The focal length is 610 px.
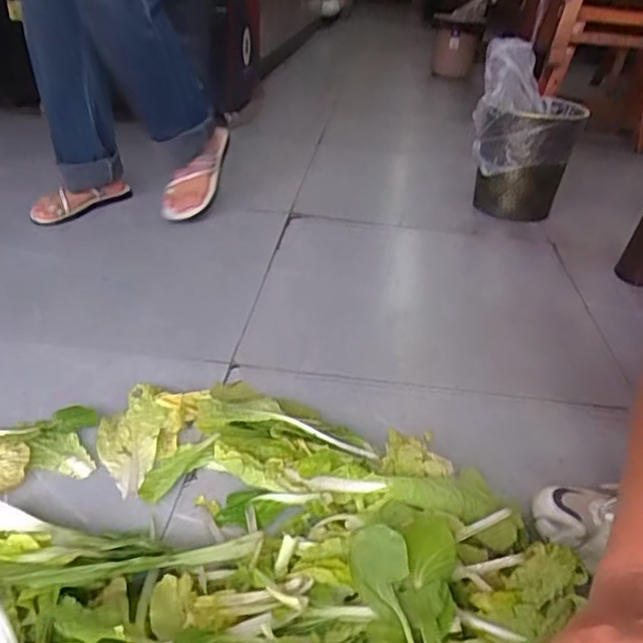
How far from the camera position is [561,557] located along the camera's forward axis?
466 millimetres

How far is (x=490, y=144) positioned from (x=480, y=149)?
0.201 ft

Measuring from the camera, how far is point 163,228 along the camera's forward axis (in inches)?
50.38

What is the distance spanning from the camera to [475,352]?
976 millimetres

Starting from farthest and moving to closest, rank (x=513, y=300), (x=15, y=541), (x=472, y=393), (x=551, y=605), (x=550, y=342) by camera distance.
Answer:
(x=513, y=300), (x=550, y=342), (x=472, y=393), (x=15, y=541), (x=551, y=605)

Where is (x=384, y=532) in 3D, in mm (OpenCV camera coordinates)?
(52, 177, 508)

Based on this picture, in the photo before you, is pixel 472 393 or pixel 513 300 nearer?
pixel 472 393

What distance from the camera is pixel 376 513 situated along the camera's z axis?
0.577 metres

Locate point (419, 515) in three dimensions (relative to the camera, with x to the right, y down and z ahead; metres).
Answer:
(0.092, 0.182, 0.571)

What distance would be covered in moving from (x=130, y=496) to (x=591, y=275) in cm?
101.3

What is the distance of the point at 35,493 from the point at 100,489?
0.216 feet

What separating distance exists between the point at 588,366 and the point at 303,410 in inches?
19.46

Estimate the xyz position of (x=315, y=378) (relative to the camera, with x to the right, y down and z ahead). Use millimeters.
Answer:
(-8, 82, 882)

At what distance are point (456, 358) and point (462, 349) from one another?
0.87 inches

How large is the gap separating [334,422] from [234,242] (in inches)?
27.65

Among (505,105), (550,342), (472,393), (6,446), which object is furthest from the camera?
(505,105)

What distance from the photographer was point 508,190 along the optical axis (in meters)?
1.499

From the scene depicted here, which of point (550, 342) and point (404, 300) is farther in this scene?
point (404, 300)

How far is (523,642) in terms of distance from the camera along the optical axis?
469 mm

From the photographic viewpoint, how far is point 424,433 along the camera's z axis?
0.786 m

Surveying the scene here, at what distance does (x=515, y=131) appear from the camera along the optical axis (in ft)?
4.673

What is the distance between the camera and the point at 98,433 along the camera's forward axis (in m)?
0.730

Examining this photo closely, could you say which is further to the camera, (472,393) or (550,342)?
(550,342)
